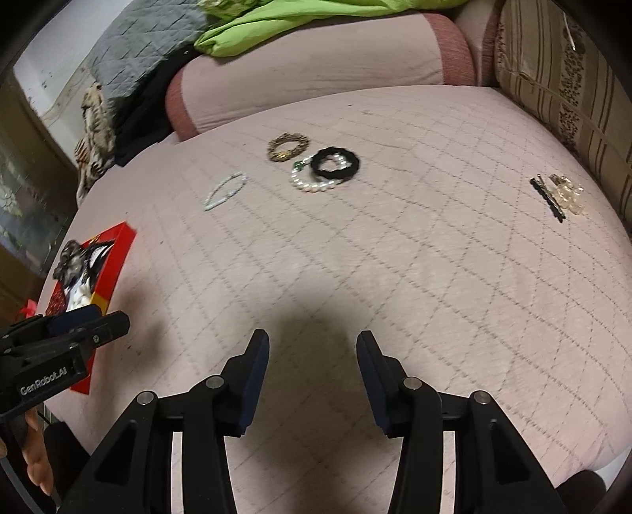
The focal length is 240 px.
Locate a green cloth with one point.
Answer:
[300,15]

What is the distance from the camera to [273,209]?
0.25 meters

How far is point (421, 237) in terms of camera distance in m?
0.18

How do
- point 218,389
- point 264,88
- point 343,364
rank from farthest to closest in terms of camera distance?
point 264,88, point 343,364, point 218,389

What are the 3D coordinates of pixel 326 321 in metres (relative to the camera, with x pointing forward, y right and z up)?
(0.170, 0.010, -0.034)

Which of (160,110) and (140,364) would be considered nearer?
(140,364)

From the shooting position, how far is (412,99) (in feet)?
1.05

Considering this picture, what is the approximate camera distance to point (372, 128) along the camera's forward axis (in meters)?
0.29

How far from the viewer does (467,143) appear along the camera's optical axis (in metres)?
0.23

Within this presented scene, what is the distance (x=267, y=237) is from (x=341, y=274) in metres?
0.09

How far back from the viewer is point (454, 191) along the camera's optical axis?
0.20 m

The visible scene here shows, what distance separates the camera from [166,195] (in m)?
0.34

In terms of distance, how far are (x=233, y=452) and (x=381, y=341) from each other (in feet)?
0.43

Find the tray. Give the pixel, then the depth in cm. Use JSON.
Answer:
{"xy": [118, 253], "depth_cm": 27.2}

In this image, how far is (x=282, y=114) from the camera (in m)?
0.39

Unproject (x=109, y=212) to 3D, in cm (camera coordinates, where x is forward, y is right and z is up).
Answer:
(42.1, -49.2, 14.7)

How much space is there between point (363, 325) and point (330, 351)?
0.093 ft

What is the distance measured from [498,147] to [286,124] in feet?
1.08

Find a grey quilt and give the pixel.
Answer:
[142, 51]

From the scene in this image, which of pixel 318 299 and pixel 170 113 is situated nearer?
pixel 318 299
